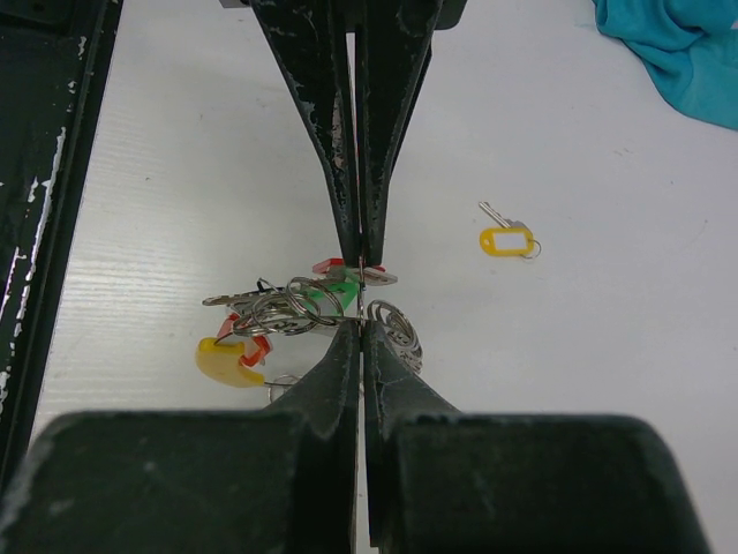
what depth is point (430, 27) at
About 9.6 centimetres.
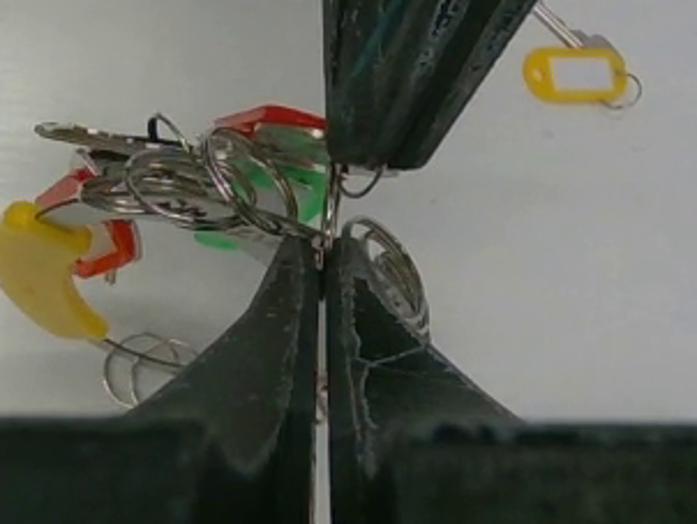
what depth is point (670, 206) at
About 36.9 centimetres.
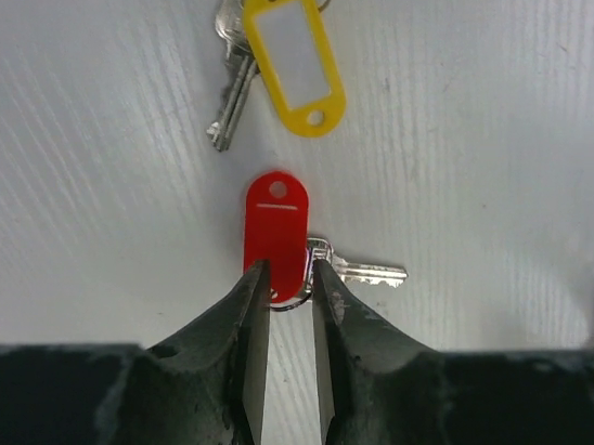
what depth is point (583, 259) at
About 17.5 centimetres.
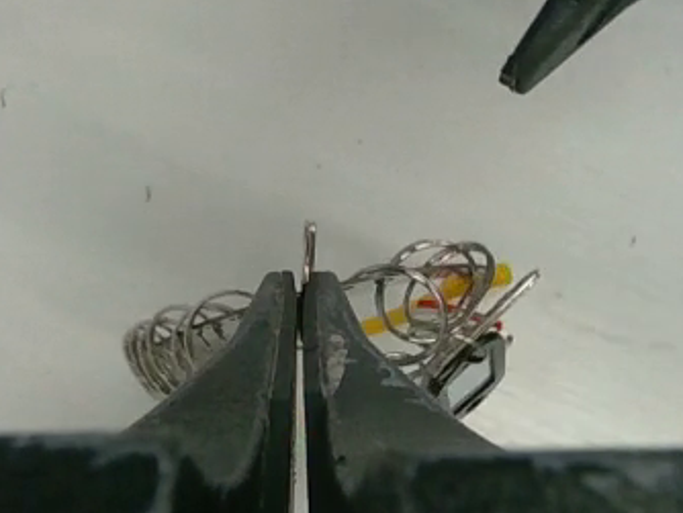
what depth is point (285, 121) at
About 33.1 centimetres.
